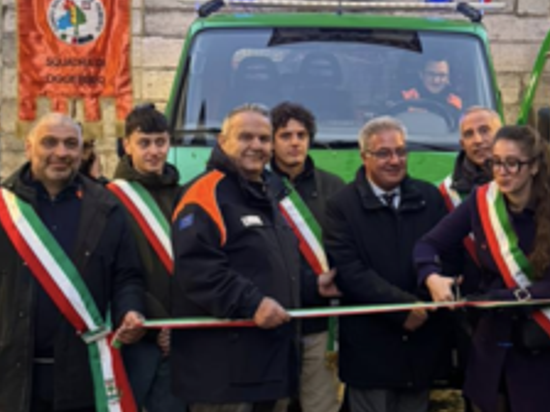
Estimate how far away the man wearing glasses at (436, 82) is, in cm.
589.5
